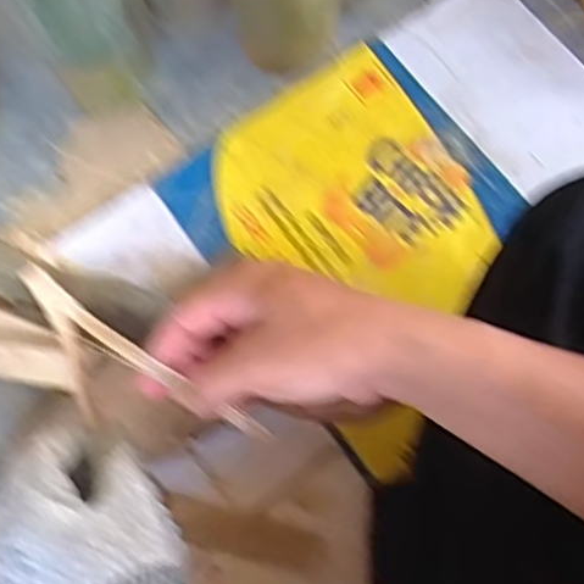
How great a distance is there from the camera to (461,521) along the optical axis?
0.487 meters

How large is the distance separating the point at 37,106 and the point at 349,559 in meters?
0.475

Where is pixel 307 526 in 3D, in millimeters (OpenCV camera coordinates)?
(14, 173, 599)

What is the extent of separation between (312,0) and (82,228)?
274 mm

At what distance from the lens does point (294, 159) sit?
68.2 cm

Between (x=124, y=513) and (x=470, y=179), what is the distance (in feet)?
1.383

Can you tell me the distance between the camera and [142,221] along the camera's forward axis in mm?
669

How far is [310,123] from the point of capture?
2.269ft

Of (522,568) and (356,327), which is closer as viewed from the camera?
(356,327)

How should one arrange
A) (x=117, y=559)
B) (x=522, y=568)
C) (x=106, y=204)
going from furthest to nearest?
(x=106, y=204) > (x=522, y=568) > (x=117, y=559)

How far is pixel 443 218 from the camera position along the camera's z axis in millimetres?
661

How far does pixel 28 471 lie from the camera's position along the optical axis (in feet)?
1.310

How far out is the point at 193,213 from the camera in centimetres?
67.1

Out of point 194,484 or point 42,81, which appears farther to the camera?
point 42,81

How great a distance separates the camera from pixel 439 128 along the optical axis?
68.8 cm

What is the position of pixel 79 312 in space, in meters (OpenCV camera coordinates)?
(-0.112, 0.009, 0.422)

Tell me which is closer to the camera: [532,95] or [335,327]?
[335,327]

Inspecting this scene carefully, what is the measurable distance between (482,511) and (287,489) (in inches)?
6.89

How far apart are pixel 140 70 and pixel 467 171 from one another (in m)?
0.314

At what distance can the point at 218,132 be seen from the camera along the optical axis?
69.9 centimetres

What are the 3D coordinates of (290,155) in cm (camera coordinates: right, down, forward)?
(-0.1, -12.4, 68.3)

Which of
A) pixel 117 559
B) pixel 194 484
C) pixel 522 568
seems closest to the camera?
pixel 117 559

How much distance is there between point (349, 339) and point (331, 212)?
0.298 metres
